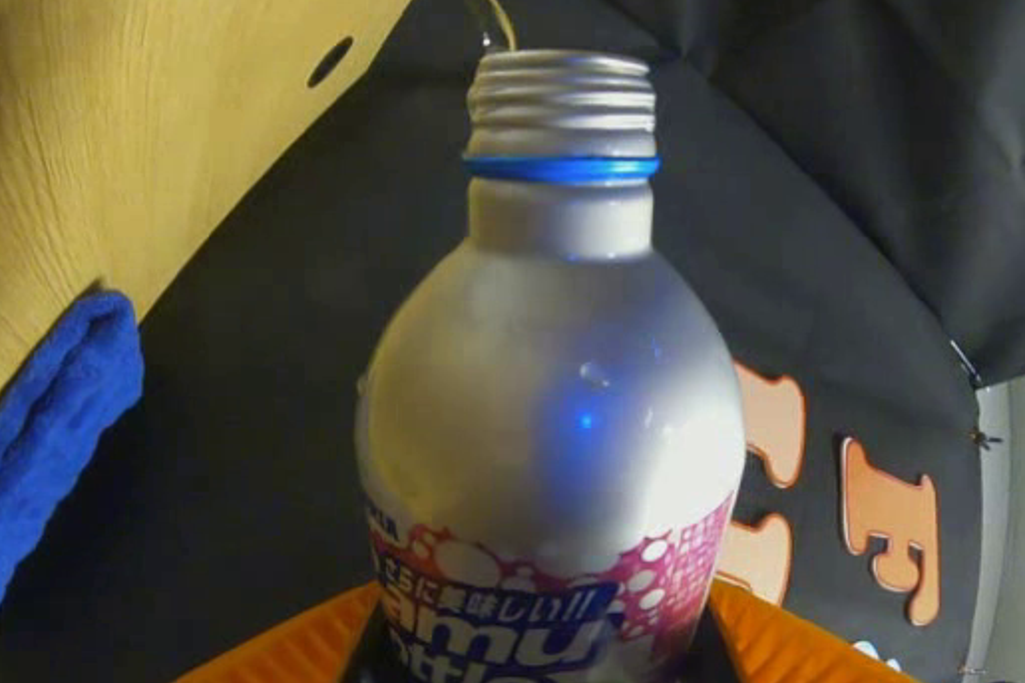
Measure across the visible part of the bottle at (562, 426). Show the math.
Real size ≈ 5.5 cm
Endpoints: (360, 454), (738, 402)
Size in pixels = √((738 - 360)² + (454 - 402)²) = 382 px
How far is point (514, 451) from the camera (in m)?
0.077
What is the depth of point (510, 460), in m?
0.077
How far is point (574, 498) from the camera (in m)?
0.077
